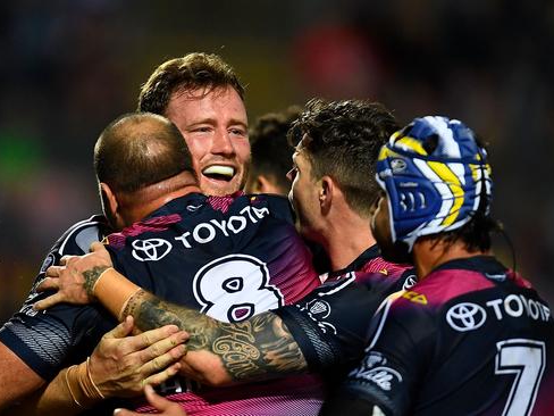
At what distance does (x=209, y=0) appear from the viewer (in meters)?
27.5

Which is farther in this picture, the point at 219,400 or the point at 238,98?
the point at 238,98

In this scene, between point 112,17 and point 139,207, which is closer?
point 139,207

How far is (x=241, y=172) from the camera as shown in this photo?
463 inches

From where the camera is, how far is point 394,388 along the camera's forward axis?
24.7ft

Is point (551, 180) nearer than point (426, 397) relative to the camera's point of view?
No

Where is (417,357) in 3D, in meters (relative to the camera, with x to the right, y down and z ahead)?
(0.47, 0.50, 7.65)

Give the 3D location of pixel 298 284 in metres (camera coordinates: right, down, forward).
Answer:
(0.09, 0.32, 9.45)

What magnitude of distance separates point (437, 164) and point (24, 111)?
1686 cm

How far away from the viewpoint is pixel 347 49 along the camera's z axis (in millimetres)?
26165

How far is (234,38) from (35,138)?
154 inches

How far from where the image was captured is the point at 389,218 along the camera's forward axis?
8.23 metres

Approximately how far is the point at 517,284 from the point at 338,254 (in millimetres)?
1762

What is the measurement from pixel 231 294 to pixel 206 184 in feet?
8.43

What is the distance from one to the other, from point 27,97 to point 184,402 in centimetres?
1637

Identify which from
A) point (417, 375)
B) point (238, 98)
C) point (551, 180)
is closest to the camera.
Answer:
point (417, 375)

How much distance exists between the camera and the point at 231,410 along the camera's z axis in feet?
28.9

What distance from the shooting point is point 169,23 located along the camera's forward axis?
27.2 metres

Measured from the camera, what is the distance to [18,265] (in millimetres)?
22586

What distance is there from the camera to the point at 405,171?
8.11m

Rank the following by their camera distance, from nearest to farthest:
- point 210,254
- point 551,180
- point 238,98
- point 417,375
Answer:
point 417,375, point 210,254, point 238,98, point 551,180

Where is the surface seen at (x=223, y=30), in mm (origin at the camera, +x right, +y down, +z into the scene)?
(-644, -2121, 27386)

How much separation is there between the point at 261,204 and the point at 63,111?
590 inches
